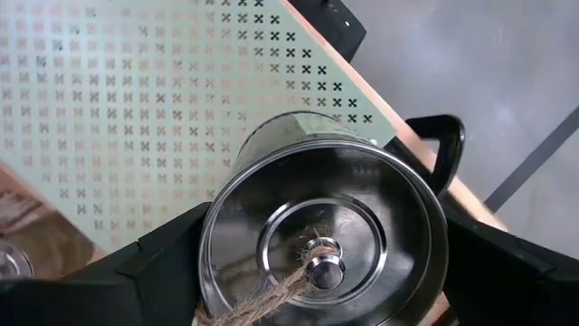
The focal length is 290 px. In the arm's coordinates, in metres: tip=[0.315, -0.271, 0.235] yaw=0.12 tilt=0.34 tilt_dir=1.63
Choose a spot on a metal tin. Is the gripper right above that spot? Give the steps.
Metal tin: pixel (327, 244)
Where the gripper would land: (327, 214)
Error right in the picture ≈ -0.002 m
Error up in the picture ≈ -0.004 m
Picture right, in the arm's axes = (cos(yaw), sin(yaw)) = (cos(0.12), sin(0.12)) = (0.993, 0.120)
Picture up, in the arm's axes = (-sin(yaw), cos(yaw)) = (-0.120, 0.993)
Move = error right · picture right + error up · picture up = -0.002 · (0.993, 0.120) + (-0.004) · (-0.120, 0.993) = (-0.002, -0.004) m
Target = tip + move = (0.315, -0.271) + (-0.002, -0.004) = (0.313, -0.275) m
Distance to move = √((-0.002)² + (-0.004)²) = 0.004 m
Lined up (within 0.02 m)? 0.004 < 0.02, so yes
